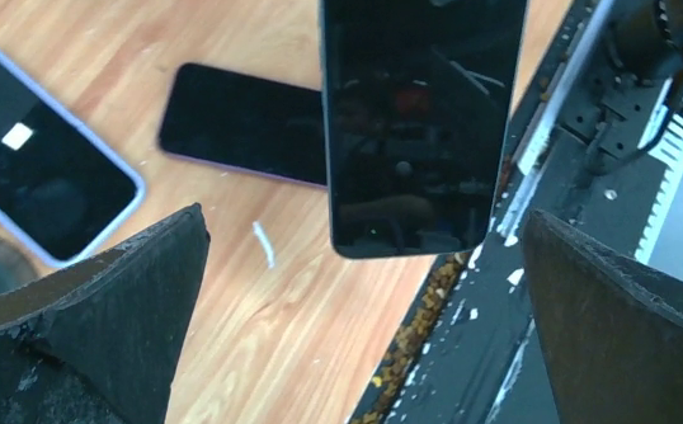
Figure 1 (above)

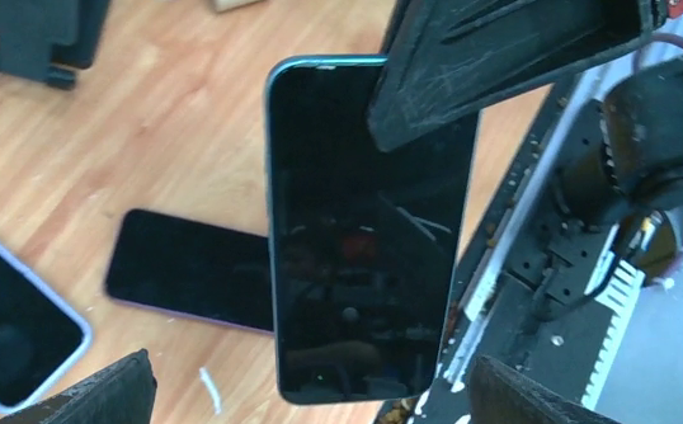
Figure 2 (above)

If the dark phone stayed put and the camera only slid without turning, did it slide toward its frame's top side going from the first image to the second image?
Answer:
yes
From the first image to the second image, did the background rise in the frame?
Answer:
no
